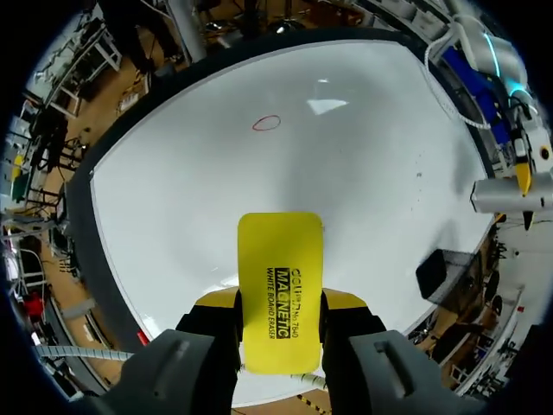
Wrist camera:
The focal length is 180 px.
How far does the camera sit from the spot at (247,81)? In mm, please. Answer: 242 millimeters
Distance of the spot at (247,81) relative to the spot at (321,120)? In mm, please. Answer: 141 millimeters
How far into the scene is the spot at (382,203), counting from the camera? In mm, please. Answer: 232 millimeters
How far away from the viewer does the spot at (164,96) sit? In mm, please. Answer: 239 millimeters
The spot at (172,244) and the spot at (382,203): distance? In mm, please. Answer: 304 millimeters
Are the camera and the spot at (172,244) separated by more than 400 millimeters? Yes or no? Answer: No
